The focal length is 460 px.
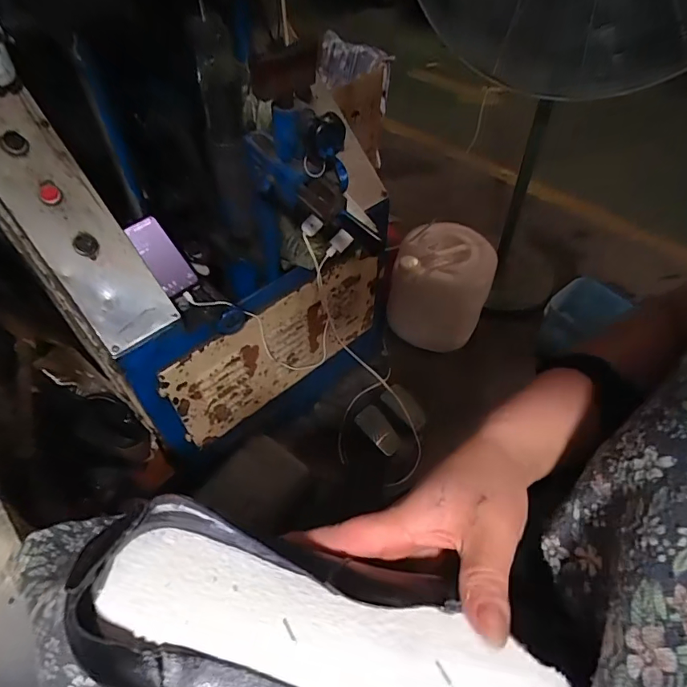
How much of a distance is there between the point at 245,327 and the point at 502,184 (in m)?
1.705

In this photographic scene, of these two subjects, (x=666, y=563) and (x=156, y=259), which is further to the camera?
(x=156, y=259)

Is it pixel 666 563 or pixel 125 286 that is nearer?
pixel 666 563

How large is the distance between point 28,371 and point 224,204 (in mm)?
601

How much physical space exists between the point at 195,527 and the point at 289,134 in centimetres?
51.6

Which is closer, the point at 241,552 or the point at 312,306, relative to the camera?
the point at 241,552

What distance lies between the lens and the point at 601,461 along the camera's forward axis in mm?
252

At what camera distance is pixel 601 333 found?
148.6 cm

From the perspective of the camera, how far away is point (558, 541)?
0.892 feet

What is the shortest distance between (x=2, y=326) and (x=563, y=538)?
52.42 inches

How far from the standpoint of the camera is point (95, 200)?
2.471 feet

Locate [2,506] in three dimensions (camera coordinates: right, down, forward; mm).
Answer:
(-342, 163, 463)

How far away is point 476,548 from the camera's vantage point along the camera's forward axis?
9.36 inches

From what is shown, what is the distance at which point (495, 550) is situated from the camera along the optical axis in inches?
9.31

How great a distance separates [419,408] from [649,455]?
1.096 m

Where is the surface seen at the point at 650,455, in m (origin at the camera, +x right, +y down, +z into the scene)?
(0.147, 0.054, 0.222)

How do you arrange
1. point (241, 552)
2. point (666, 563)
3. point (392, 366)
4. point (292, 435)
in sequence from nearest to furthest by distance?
point (666, 563)
point (241, 552)
point (292, 435)
point (392, 366)

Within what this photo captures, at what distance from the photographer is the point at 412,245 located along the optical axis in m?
1.363

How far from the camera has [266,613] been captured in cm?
21.0

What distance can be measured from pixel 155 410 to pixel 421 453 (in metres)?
0.701

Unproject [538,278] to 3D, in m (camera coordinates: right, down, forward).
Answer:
(0.802, -0.270, 1.905)

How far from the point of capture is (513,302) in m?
1.902

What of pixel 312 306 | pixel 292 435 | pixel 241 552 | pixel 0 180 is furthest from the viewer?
pixel 292 435
